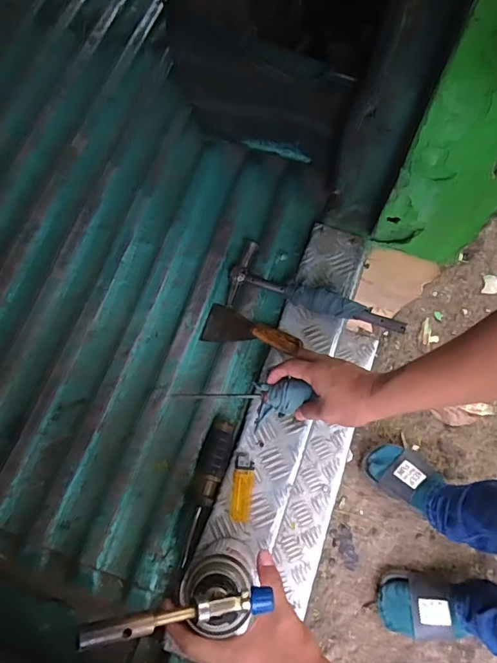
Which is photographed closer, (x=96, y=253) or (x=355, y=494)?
(x=96, y=253)

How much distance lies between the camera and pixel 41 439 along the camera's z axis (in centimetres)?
63.2

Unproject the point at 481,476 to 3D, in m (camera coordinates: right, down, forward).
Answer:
(0.512, 0.317, 1.047)

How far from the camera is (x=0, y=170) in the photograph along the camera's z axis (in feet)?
2.460

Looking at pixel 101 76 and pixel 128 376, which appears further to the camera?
pixel 101 76

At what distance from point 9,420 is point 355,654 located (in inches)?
31.37

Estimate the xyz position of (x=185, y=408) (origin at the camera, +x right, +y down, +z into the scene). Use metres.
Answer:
(-0.085, 0.104, 0.645)

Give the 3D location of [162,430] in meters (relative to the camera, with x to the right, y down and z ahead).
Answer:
(-0.115, 0.133, 0.636)

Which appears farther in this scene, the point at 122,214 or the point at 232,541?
the point at 122,214

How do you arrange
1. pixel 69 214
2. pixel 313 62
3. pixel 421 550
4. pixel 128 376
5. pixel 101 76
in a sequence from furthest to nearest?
pixel 421 550 > pixel 101 76 > pixel 69 214 > pixel 128 376 > pixel 313 62

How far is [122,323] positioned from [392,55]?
0.475 meters

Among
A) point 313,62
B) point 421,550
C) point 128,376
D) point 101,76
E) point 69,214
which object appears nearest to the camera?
point 313,62

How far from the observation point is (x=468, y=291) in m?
1.201

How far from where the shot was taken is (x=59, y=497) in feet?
1.986

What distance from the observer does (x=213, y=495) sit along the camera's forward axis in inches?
23.33

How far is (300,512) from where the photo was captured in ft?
2.726

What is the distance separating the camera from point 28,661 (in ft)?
1.695

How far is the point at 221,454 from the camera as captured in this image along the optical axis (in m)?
0.603

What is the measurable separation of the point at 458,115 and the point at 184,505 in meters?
0.534

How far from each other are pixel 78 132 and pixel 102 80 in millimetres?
111

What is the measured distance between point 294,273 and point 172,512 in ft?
1.190

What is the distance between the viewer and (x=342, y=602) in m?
0.974

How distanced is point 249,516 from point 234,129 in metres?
0.550
